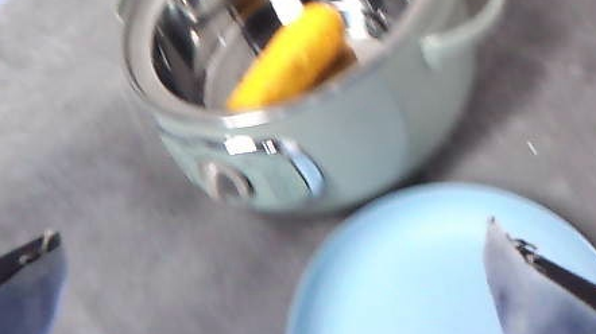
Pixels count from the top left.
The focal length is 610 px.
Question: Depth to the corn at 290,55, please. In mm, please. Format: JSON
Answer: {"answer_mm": 447}

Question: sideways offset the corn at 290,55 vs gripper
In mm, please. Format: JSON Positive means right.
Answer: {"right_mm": 8}

